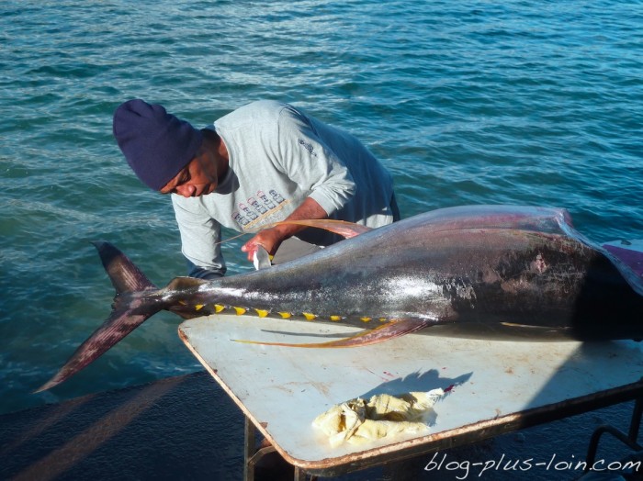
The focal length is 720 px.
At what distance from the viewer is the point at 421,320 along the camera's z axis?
3.26 metres

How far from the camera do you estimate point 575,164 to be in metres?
10.1

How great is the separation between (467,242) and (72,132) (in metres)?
8.32

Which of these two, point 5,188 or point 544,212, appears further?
point 5,188

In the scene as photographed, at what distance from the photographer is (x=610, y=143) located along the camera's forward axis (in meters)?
10.9

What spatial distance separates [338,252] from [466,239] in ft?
2.00

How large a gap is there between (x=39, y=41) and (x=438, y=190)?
9095mm

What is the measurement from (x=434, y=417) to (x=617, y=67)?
13.3 meters

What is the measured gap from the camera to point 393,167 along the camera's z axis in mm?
9688

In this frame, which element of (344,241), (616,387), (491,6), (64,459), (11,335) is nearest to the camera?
(616,387)

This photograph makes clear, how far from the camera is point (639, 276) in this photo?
353 cm

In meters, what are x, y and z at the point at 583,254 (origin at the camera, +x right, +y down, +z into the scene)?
(1.19, 0.06, 3.25)

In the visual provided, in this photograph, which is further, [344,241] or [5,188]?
[5,188]

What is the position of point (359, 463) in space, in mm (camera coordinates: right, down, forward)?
(132, 771, 2484)

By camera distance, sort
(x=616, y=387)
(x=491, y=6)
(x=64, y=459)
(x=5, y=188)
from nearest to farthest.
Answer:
(x=616, y=387)
(x=64, y=459)
(x=5, y=188)
(x=491, y=6)

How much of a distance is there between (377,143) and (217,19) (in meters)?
7.96

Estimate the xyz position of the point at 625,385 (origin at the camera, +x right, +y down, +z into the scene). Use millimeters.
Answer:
(1253, 601, 2963)

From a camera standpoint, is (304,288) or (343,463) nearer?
(343,463)

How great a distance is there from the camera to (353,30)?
16.1m

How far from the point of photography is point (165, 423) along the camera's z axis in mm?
4449

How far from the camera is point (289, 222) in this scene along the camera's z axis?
3494mm

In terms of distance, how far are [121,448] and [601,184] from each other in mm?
7532

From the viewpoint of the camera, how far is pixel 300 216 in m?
3.57
